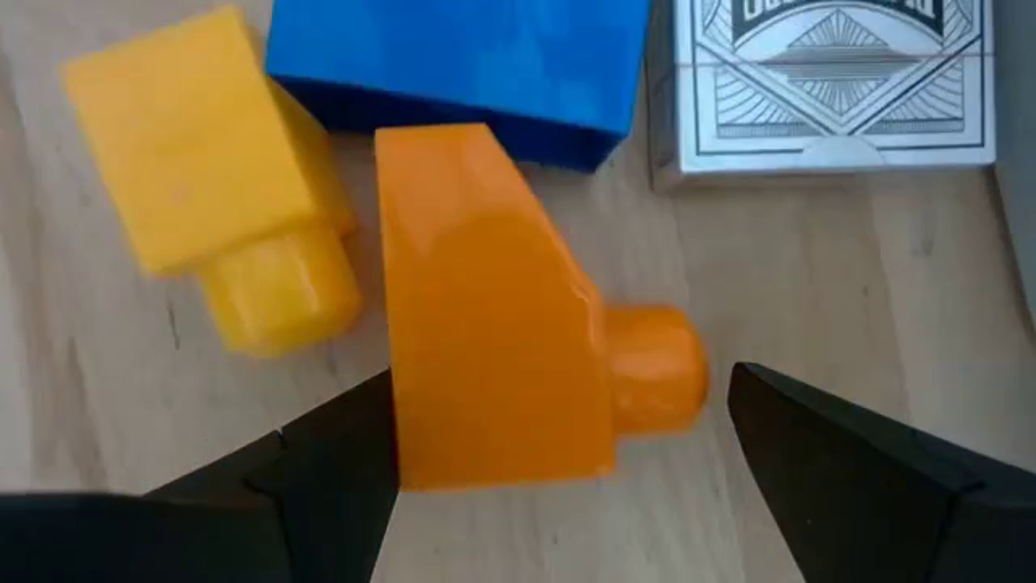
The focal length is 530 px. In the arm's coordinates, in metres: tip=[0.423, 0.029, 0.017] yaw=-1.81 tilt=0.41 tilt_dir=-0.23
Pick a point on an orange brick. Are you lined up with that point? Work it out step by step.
Orange brick: pixel (488, 308)
Going straight down, the gripper lands at: (571, 384)
Gap right in the image ≈ -0.016 m
Gap up in the image ≈ 0.015 m
Image right, in the arm's axes = (cos(yaw), sin(yaw)) = (cos(-1.81), sin(-1.81)) = (-0.237, -0.972)
Image up, in the arm's axes = (-sin(yaw), cos(yaw)) = (0.972, -0.237)
Move = gap right * image right + gap up * image up = -0.016 * (-0.237, -0.972) + 0.015 * (0.972, -0.237) = (0.018, 0.012) m
Goal = tip + move = (0.423, 0.029) + (0.018, 0.012) = (0.441, 0.041) m
Length of the move = sqrt(0.018^2 + 0.012^2) = 0.022 m
Lined up (within 0.02 m)? 0.022 >= 0.02, so no
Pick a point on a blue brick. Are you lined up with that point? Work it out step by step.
Blue brick: pixel (462, 67)
Going straight down, the gripper lands at: (571, 384)
Gap right in the image ≈ -0.021 m
Gap up in the image ≈ 0.056 m
Image right, in the arm's axes = (cos(yaw), sin(yaw)) = (cos(-1.81), sin(-1.81)) = (-0.237, -0.972)
Image up, in the arm's axes = (-sin(yaw), cos(yaw)) = (0.972, -0.237)
Move = gap right * image right + gap up * image up = -0.021 * (-0.237, -0.972) + 0.056 * (0.972, -0.237) = (0.059, 0.007) m
Goal = tip + move = (0.423, 0.029) + (0.059, 0.007) = (0.482, 0.036) m
Length of the move = sqrt(0.059^2 + 0.007^2) = 0.059 m
Lined up (within 0.02 m)? 0.059 >= 0.02, so no
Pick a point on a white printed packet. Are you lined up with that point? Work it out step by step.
White printed packet: pixel (826, 81)
Going straight down, the gripper lands at: (571, 384)
Gap right in the image ≈ 0.050 m
Gap up in the image ≈ 0.061 m
Image right, in the arm's axes = (cos(yaw), sin(yaw)) = (cos(-1.81), sin(-1.81)) = (-0.237, -0.972)
Image up, in the arm's axes = (-sin(yaw), cos(yaw)) = (0.972, -0.237)
Move = gap right * image right + gap up * image up = 0.050 * (-0.237, -0.972) + 0.061 * (0.972, -0.237) = (0.047, -0.063) m
Goal = tip + move = (0.423, 0.029) + (0.047, -0.063) = (0.470, -0.034) m
Length of the move = sqrt(0.047^2 + (-0.063)^2) = 0.079 m
Lined up (within 0.02 m)? 0.079 >= 0.02, so no
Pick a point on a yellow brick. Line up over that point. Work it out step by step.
Yellow brick: pixel (212, 169)
Going straight down, the gripper lands at: (571, 384)
Gap right in the image ≈ -0.063 m
Gap up in the image ≈ 0.038 m
Image right, in the arm's axes = (cos(yaw), sin(yaw)) = (cos(-1.81), sin(-1.81)) = (-0.237, -0.972)
Image up, in the arm's axes = (-sin(yaw), cos(yaw)) = (0.972, -0.237)
Move = gap right * image right + gap up * image up = -0.063 * (-0.237, -0.972) + 0.038 * (0.972, -0.237) = (0.052, 0.052) m
Goal = tip + move = (0.423, 0.029) + (0.052, 0.052) = (0.475, 0.081) m
Length of the move = sqrt(0.052^2 + 0.052^2) = 0.074 m
Lined up already (within 0.02 m)? 0.074 >= 0.02, so no
